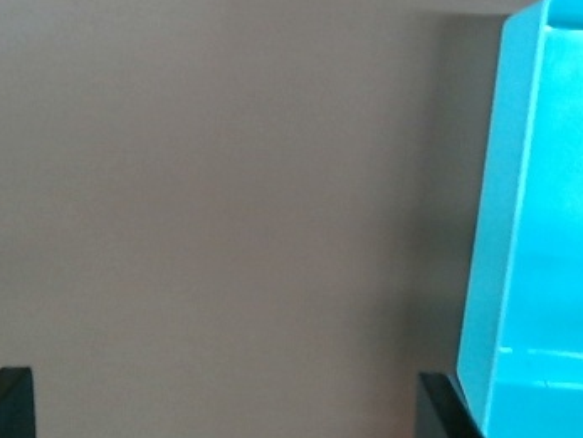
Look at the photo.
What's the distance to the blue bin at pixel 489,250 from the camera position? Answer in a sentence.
The estimated depth of the blue bin at pixel 489,250 from the camera is 48.6 centimeters.
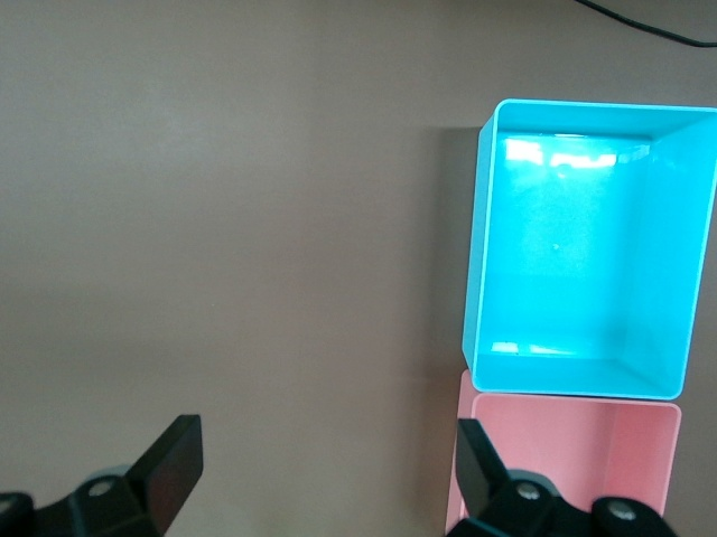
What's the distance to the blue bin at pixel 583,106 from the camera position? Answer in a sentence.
The estimated depth of the blue bin at pixel 583,106 from the camera is 44.3 centimeters.
